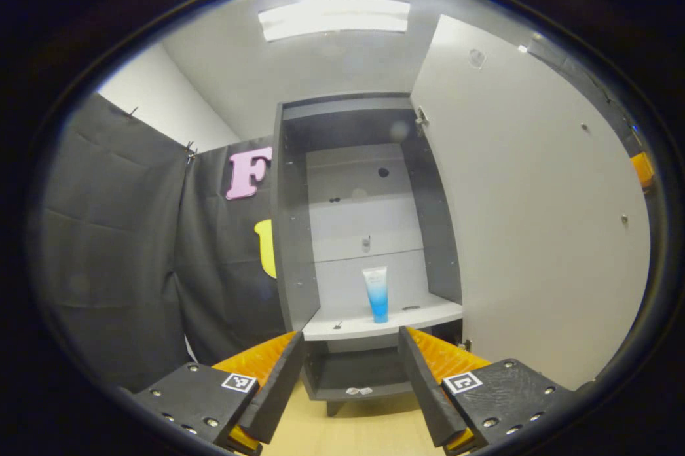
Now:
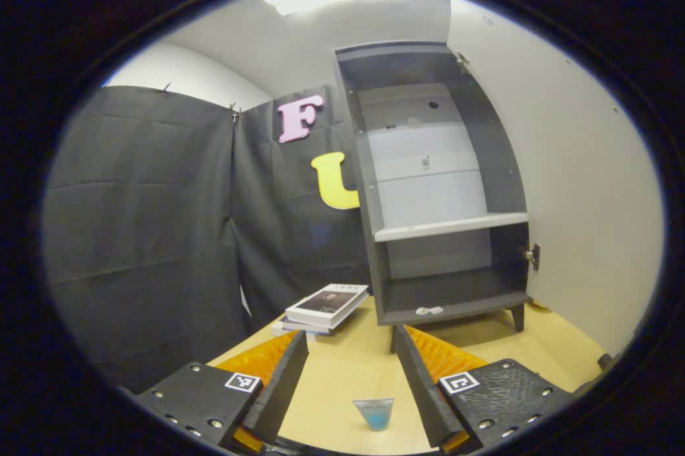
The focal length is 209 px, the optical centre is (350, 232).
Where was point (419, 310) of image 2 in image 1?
[349, 390]
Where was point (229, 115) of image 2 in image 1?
[185, 155]
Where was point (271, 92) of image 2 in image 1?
[237, 130]
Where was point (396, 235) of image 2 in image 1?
[323, 336]
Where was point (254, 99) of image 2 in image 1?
[214, 139]
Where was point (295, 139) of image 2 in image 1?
[241, 197]
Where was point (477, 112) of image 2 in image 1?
[427, 184]
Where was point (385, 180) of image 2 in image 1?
[322, 262]
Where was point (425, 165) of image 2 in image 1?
[365, 246]
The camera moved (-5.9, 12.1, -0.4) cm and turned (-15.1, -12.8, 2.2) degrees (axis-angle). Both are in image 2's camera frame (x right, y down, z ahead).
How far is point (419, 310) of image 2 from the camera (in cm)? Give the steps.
Same point in image 1: (349, 390)
Lens distortion: too large to triangulate
Depth ≈ 44.1 cm
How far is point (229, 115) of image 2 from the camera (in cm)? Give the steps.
Same point in image 1: (185, 155)
Lens distortion: too large to triangulate
Depth ≈ 105.8 cm
